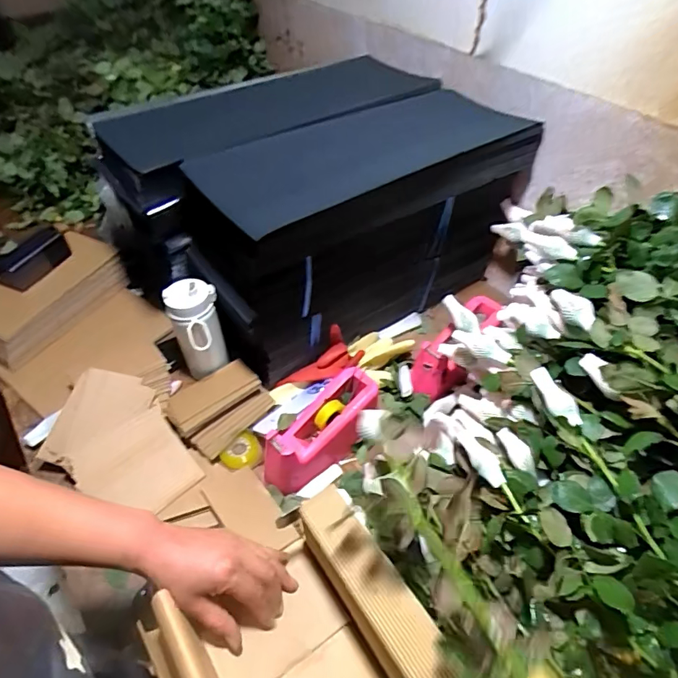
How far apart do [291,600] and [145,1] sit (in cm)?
199.3

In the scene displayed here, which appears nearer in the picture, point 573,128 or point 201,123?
point 573,128

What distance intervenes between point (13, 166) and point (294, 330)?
3.586 feet

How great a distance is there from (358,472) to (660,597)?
0.396 meters

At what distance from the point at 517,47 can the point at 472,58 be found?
4.35 inches

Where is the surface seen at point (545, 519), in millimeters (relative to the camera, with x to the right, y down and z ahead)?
(220, 192, 506)

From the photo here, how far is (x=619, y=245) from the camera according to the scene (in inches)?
25.49

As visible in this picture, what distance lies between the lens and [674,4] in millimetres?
600

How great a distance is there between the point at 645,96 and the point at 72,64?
5.381ft

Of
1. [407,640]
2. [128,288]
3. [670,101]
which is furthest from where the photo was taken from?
[128,288]

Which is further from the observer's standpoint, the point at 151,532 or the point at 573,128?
the point at 573,128

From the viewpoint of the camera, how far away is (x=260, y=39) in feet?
4.755

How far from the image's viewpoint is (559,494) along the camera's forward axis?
53.4 cm

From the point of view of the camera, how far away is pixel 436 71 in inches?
44.08

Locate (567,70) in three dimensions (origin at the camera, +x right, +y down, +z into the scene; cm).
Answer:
(35.3, -41.5, 73.4)

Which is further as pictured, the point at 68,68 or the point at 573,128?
the point at 68,68

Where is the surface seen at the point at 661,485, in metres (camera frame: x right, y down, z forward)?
(0.328, 0.149, 0.483)

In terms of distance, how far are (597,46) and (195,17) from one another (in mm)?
1322

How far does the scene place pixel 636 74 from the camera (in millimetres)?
669

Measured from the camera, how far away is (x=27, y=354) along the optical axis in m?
0.873

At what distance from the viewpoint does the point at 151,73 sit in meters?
1.525

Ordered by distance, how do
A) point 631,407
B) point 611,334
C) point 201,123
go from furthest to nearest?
point 201,123
point 611,334
point 631,407

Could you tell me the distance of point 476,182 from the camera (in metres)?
0.770
